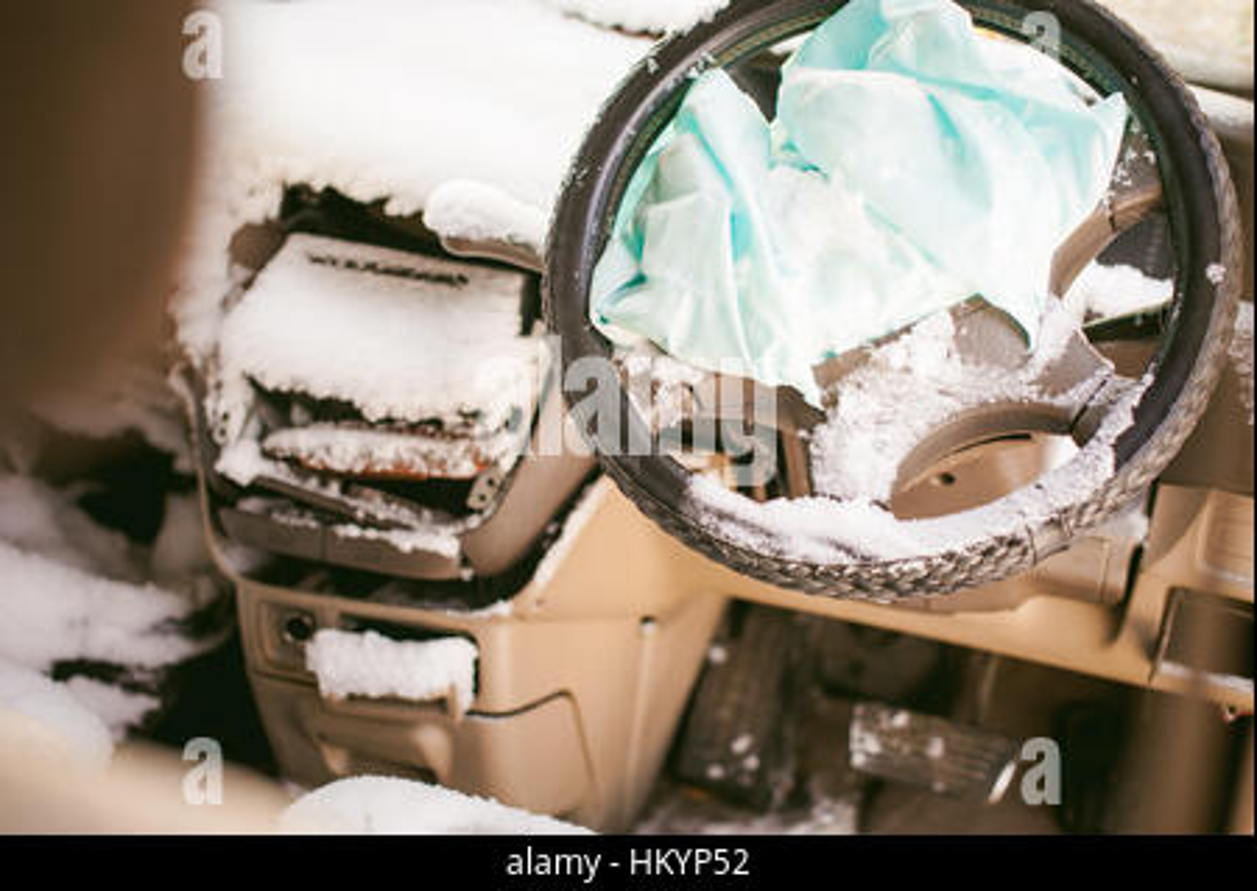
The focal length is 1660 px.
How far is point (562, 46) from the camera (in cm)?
105.2
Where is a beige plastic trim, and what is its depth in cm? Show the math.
Location: (529, 694)
Endpoints: (261, 710), (702, 660)
Apparent span = sqrt((702 - 261)^2 + (710 - 660)^2) = 444 px
Physical span: about 30.0 cm
Distance = focal length * physical span / apparent span = 1660 * 30.0 / 444 = 112.2 cm
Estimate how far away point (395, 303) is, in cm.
101.5
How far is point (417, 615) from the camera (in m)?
1.04
